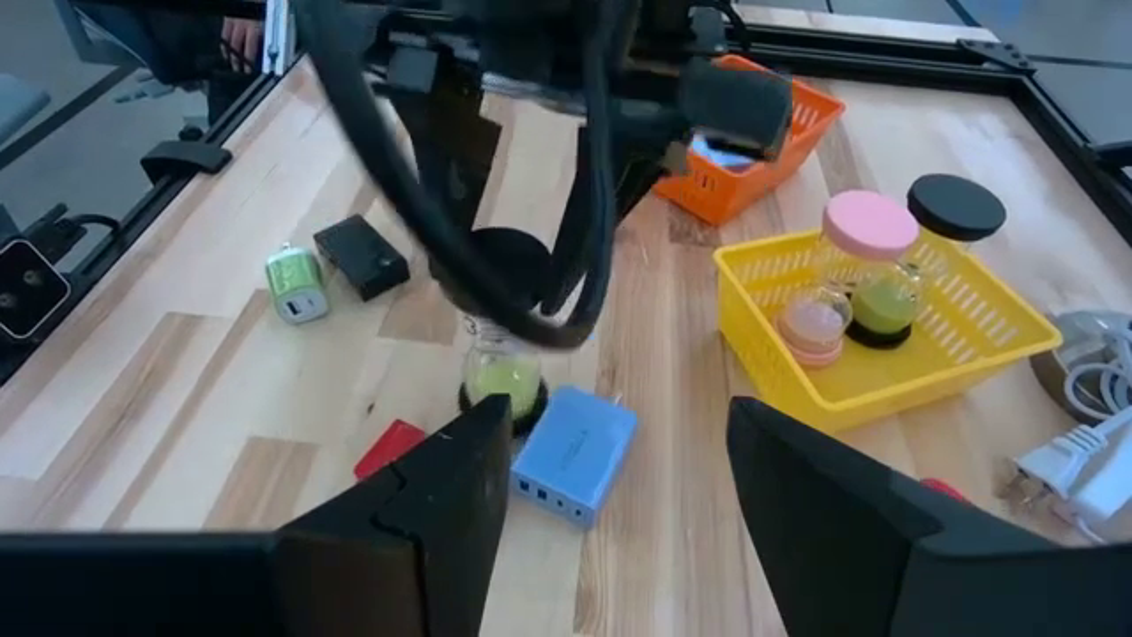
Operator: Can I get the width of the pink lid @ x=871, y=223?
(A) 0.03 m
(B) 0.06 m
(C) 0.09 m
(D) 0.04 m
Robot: D
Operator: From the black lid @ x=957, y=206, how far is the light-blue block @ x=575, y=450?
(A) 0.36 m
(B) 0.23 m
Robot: B
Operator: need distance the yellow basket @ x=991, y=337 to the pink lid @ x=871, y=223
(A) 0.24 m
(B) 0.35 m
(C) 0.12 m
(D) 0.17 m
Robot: C
